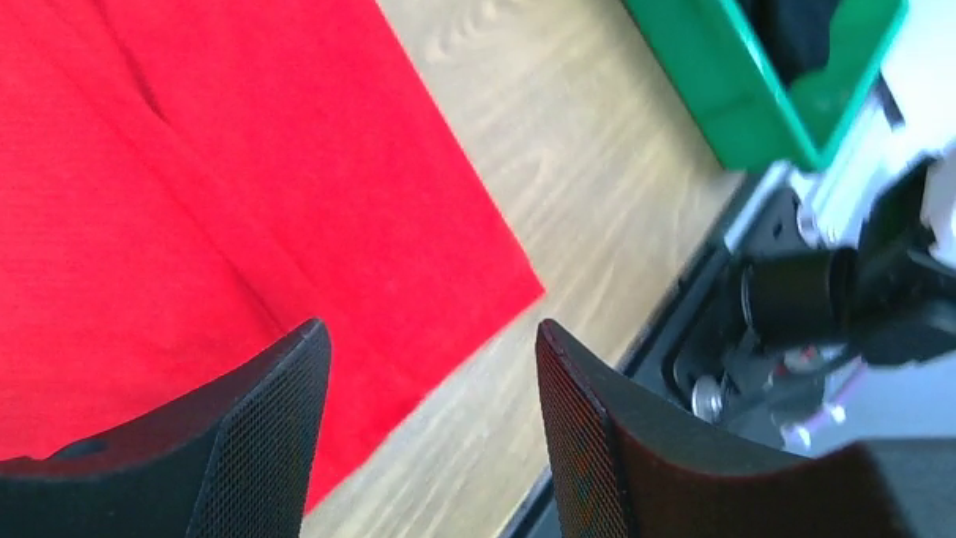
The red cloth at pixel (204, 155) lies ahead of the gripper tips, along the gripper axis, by nine centimetres.
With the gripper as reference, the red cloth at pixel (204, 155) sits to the left.
